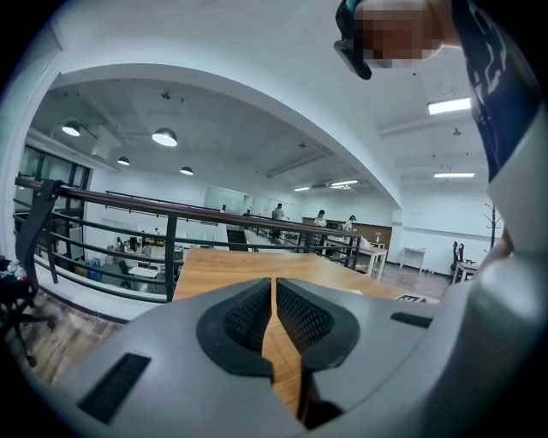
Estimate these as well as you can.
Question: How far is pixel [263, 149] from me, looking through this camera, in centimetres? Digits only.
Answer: 437.6

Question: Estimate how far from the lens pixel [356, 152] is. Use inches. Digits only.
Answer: 66.8

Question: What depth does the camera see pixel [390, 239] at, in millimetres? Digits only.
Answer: 3977

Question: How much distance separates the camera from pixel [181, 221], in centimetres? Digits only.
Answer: 538.9

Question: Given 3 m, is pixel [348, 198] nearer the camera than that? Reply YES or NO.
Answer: NO

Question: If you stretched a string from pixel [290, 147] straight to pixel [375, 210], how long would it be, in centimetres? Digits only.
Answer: 414.9

